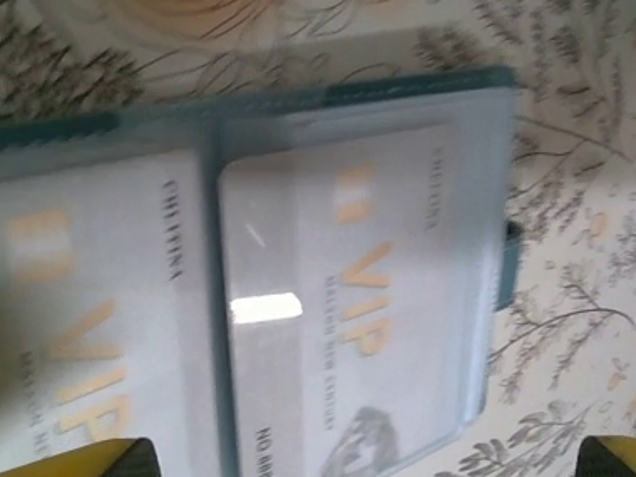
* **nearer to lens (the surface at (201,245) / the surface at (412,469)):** surface at (201,245)
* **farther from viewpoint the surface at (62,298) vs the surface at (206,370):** surface at (206,370)
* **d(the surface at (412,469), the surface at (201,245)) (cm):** 11.7
